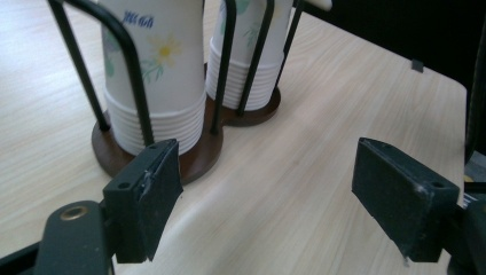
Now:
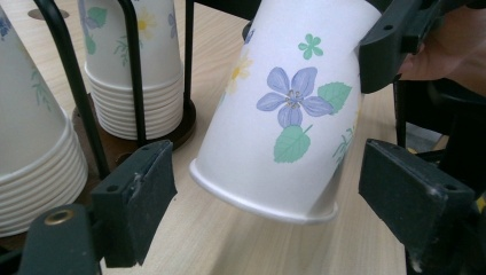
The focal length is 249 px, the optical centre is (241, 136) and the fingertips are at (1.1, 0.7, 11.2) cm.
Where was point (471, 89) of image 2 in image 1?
out of view
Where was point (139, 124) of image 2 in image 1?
[244, 96]
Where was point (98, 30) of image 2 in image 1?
[237, 16]
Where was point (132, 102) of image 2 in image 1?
[244, 77]
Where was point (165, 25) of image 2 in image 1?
[285, 18]
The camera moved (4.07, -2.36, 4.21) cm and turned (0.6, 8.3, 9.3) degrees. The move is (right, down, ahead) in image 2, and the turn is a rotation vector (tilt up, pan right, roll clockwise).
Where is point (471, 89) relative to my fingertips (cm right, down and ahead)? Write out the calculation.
Same point in image 1: out of view, so can't triangulate
Depth ~ 21.7 cm
Right of the camera ~ 20.2 cm
Down from the camera ~ -4.1 cm
Offset = (right, down, depth) - fingertips = (20.2, -4.1, 21.7) - (1.1, 0.7, 11.2) = (19.1, -4.8, 10.5) cm
If I closed now, would that point be between the fingertips? no
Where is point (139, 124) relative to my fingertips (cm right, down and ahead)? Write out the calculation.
Same point in image 1: (244, 96)
Lens distortion: small
With the camera's turn undone = (244, 96) rotated by (-0.6, -8.3, -9.3) degrees = (202, 101)
Disparity in x = 202 - 139 = 63 px
Pixels from centre = 202 - 241 = -39 px
Depth = (focal length * move right - pixels from centre * move ahead) / disparity = (249 * 4.07 - (-39) * 4.21) / 63 = (1013.43 - (-164.19)) / 63 = 1177.62 / 63 = 18.7 cm
Right of the camera = (x - centre x) * depth / focal length = (139 - 241) * 18.7 / 249 = -7.7 cm
Down from the camera = (y - centre y) * depth / focal length = (124 - 136) * 18.7 / 249 = -0.9 cm
Offset = (right, down, depth) - fingertips = (-7.7, -0.9, 18.7) - (1.1, 0.7, 11.2) = (-8.8, -1.6, 7.5) cm
If I closed now, would that point be between the fingertips? no
